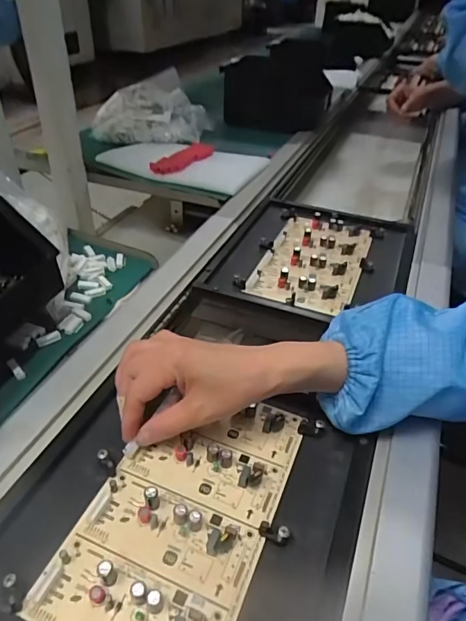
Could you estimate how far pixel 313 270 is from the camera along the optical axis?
1.937ft

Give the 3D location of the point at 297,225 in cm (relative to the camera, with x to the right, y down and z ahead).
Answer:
(9.6, -12.7, 68.8)

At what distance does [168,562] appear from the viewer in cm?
29.0

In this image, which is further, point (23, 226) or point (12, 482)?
point (23, 226)

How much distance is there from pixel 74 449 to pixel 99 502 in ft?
0.177

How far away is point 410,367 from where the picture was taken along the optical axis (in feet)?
1.124

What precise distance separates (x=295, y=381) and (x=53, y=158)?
0.572 metres

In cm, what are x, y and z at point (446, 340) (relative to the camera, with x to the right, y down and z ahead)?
(16.1, 2.3, 34.3)

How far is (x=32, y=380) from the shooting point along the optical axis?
1.316 feet

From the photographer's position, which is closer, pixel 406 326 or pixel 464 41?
pixel 406 326

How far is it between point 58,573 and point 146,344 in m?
0.177

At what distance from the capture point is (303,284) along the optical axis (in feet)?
1.806

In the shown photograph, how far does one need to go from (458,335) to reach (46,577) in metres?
0.339

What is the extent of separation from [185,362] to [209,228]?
363 millimetres

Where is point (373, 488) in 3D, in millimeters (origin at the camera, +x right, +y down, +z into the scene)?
(111, 141, 349)

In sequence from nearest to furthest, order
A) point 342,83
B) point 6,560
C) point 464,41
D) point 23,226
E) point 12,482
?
point 6,560, point 12,482, point 23,226, point 464,41, point 342,83

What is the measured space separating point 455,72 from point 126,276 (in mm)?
809

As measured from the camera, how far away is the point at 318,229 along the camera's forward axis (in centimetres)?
68.4

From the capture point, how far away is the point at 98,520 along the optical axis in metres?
0.308

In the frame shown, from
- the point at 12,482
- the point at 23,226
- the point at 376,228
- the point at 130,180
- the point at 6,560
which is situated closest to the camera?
the point at 6,560

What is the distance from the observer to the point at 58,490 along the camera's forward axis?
12.74 inches

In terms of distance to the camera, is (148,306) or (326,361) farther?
(148,306)

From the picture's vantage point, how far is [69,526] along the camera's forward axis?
30.8 cm
